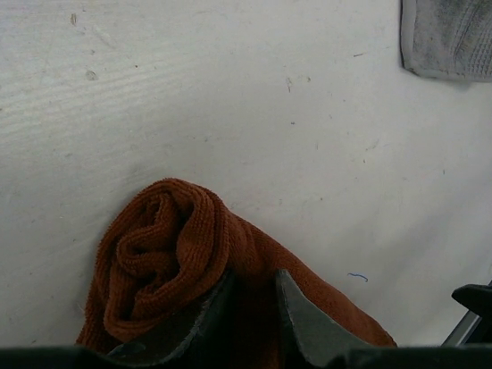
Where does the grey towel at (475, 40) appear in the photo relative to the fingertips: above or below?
above

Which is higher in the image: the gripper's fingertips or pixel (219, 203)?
pixel (219, 203)

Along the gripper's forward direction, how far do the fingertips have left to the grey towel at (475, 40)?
20.4 cm

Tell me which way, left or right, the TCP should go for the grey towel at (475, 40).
right

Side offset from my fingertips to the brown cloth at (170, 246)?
2.9 cm to the left

